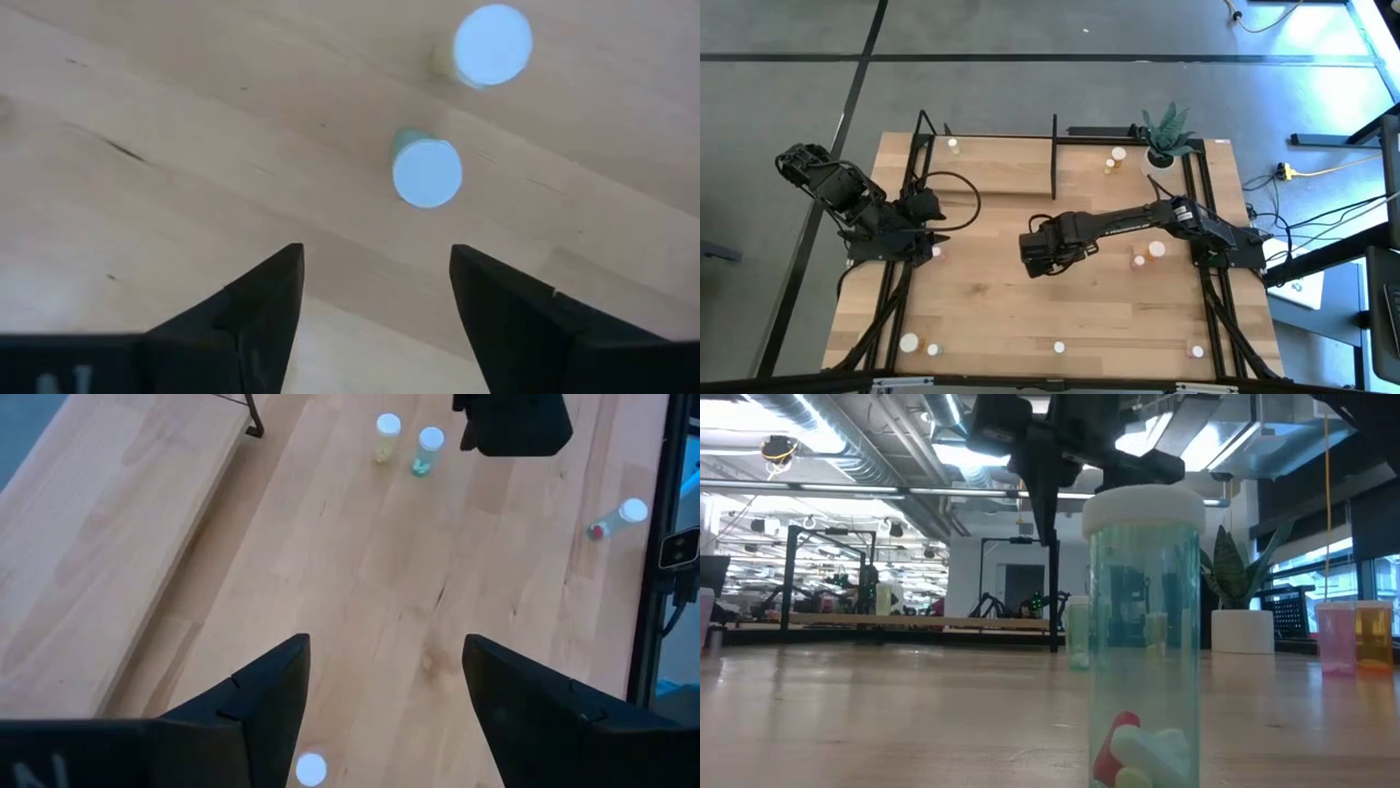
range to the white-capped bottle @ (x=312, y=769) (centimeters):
30.3
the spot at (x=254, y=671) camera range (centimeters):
8.0
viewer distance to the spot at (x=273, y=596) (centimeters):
40.1
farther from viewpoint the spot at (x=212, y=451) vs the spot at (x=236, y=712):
spot at (x=212, y=451)
